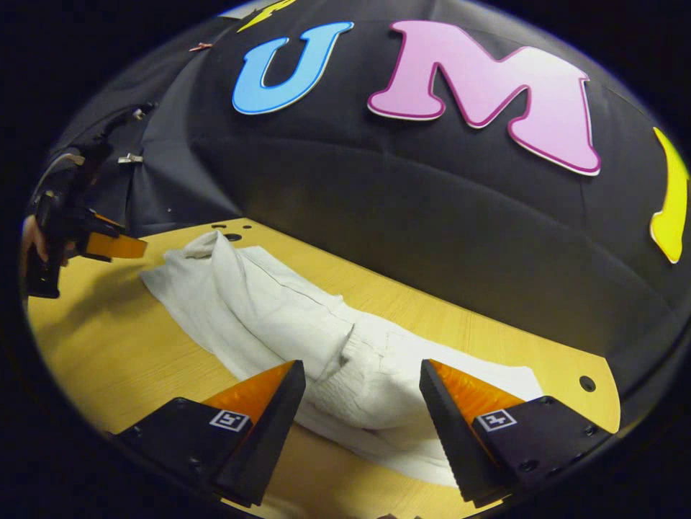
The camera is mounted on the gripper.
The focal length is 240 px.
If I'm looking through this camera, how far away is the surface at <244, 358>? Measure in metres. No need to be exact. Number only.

0.22

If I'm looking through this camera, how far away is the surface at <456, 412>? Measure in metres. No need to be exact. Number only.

0.07

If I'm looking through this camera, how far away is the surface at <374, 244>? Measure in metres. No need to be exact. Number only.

0.45

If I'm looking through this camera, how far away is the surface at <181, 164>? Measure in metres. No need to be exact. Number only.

0.64

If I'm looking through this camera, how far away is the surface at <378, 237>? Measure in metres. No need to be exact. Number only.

0.43

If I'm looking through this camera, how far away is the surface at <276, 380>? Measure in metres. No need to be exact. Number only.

0.11

